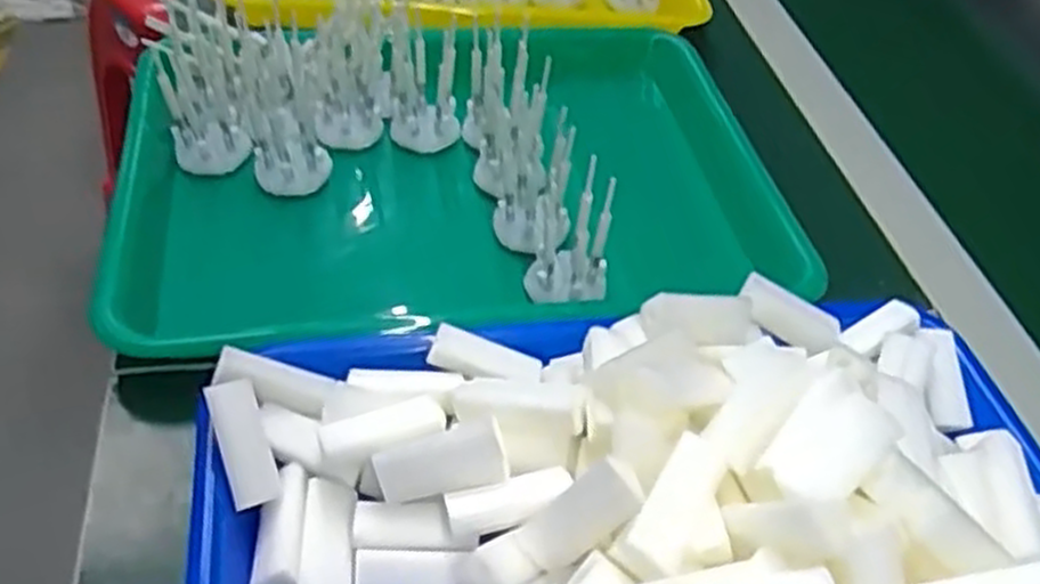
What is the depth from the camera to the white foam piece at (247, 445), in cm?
32.8
